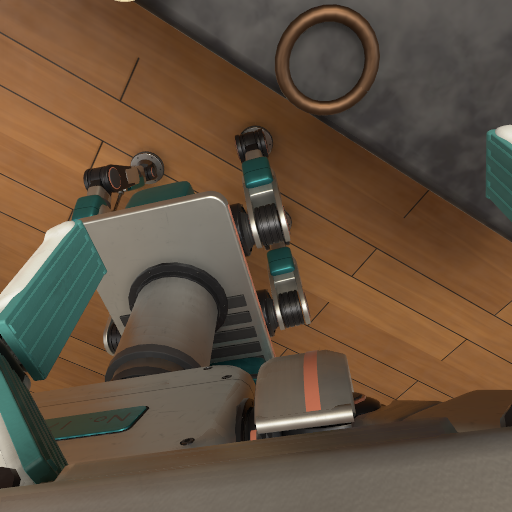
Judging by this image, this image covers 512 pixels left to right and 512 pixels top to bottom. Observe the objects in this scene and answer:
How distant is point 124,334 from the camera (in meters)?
0.783

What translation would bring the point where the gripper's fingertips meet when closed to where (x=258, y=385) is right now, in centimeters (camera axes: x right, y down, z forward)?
(-0.6, 13.3, 24.4)

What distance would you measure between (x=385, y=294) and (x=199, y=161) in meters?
0.766

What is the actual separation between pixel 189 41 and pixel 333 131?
1.460ft

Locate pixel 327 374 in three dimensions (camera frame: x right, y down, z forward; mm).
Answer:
(61, 102, 403)

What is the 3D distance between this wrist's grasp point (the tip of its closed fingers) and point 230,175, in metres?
1.232

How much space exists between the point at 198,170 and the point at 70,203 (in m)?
0.421

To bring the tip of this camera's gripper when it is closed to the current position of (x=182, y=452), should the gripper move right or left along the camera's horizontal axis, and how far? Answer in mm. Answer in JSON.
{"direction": "left", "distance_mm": 18}

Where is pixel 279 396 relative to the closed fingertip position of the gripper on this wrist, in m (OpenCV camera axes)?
(0.012, 0.136, 0.223)

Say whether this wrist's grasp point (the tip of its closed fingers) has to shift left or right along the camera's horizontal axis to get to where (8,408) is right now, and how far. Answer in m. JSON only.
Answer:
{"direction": "left", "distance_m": 0.059}

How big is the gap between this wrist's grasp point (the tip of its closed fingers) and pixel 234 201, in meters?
1.267

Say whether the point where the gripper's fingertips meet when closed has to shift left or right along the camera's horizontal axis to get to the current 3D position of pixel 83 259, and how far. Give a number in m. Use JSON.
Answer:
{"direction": "left", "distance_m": 0.071}

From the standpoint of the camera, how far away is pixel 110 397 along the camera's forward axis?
0.539m

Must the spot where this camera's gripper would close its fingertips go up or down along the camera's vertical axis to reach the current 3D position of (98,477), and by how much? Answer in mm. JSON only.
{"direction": "down", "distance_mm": 45}

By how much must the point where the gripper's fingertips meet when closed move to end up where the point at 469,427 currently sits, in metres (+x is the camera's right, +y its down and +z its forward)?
(0.127, 0.126, 0.126)

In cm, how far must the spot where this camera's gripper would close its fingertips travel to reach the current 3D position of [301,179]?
123.3

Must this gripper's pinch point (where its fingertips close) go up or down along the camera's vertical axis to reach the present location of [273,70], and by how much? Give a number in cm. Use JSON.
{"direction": "up", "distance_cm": 18.6}

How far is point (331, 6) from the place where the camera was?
1.538ft

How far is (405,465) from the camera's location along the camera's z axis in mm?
48

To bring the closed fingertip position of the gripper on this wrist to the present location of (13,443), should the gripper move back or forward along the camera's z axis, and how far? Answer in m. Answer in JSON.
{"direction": "back", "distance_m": 0.082}
